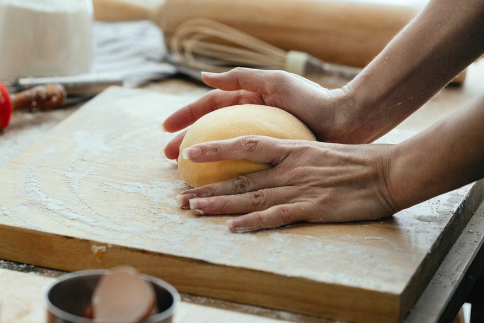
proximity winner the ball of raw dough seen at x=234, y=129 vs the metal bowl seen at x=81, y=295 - The metal bowl.
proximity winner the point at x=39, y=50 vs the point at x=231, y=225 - The point at x=231, y=225.
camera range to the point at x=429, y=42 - 95.2 cm.
